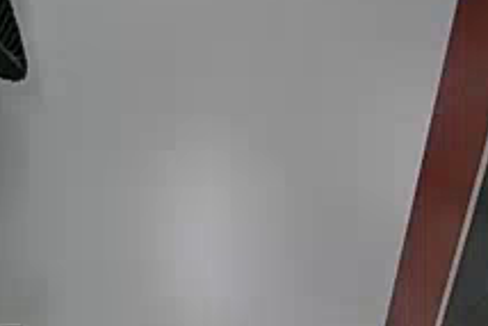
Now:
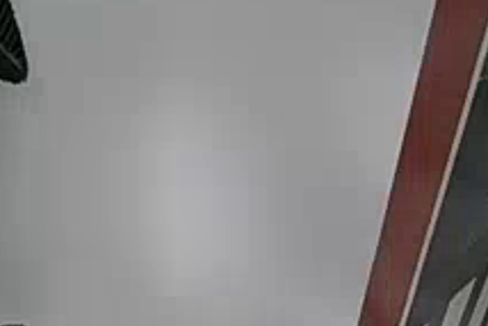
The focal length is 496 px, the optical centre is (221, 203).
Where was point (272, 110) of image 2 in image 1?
[276, 139]
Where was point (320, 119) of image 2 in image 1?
[329, 150]
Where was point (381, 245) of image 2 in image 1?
[403, 284]
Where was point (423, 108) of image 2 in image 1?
[443, 145]
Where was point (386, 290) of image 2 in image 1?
out of view
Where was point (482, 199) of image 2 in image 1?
out of view
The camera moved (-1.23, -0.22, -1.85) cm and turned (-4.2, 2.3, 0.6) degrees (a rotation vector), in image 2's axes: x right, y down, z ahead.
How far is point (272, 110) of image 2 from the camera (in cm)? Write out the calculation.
Same point in image 1: (276, 139)
Lens distortion: small
Corrected for the turn = (276, 139) rotated by (4.2, -2.3, -0.6) degrees = (256, 101)
Shift in x = 256 - 272 = -16 px
Pixels from centre = 256 - 221 = 35 px
Depth = (focal length * move right - pixels from centre * move ahead) / shift = (496 * (-1.23) - 35 * (-1.85)) / (-16) = (-610.08 - (-64.75)) / (-16) = -545.33 / (-16) = 34.1 cm
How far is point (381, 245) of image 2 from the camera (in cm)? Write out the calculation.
Same point in image 1: (403, 284)
Lens distortion: small
Corrected for the turn = (403, 284) rotated by (4.2, -2.3, -0.6) degrees = (380, 244)
Shift in x = 380 - 381 = -1 px, too small to triangulate
Depth by eye ~ 273.5 cm
